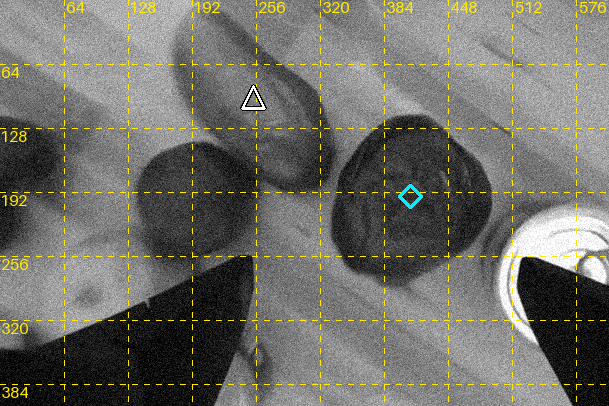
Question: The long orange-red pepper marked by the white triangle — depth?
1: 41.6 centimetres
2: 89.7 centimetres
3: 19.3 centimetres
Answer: 3

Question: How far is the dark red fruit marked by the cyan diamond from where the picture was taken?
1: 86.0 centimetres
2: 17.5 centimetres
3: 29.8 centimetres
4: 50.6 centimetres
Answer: 2

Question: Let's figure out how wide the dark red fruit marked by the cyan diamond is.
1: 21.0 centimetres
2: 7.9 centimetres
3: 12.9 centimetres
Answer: 2

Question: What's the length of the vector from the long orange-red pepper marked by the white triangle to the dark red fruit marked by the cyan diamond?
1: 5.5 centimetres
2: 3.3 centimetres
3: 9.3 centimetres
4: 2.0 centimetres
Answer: 3

